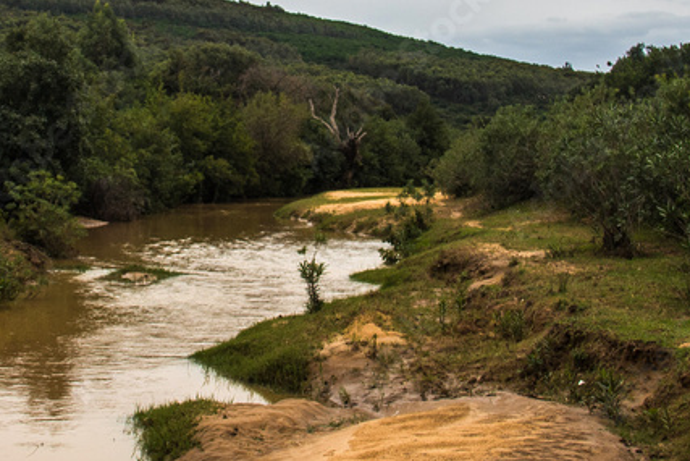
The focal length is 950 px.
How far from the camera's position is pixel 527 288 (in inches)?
598

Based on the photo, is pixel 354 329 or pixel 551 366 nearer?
pixel 551 366

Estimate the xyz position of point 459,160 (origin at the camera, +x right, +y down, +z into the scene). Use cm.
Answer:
(429, -271, 3735)

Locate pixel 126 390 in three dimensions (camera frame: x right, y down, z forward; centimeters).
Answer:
(-306, 223, 1337)

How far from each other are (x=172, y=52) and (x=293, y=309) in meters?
45.9

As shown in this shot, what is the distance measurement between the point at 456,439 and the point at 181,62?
178 ft

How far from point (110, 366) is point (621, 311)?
7.42 m

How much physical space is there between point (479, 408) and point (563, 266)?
7.03 metres

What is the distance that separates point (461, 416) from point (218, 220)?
3216cm

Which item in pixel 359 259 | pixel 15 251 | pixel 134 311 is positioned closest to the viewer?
pixel 134 311

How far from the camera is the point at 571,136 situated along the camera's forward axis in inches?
1026

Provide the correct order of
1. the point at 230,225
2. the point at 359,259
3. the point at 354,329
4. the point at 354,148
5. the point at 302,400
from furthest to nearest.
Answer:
1. the point at 354,148
2. the point at 230,225
3. the point at 359,259
4. the point at 354,329
5. the point at 302,400

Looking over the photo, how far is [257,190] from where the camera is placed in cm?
5677

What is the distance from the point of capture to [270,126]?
56.0 m

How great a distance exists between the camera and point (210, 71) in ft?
204

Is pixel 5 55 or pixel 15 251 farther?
pixel 5 55

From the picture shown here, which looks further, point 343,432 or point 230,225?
point 230,225

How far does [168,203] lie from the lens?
45.8 meters

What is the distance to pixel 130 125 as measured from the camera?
141 feet

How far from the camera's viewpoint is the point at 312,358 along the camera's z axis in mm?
13731

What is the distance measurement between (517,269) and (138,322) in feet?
23.1

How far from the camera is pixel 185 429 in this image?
10857mm

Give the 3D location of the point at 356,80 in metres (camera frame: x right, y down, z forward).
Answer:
(0.84, -12.13, 76.86)
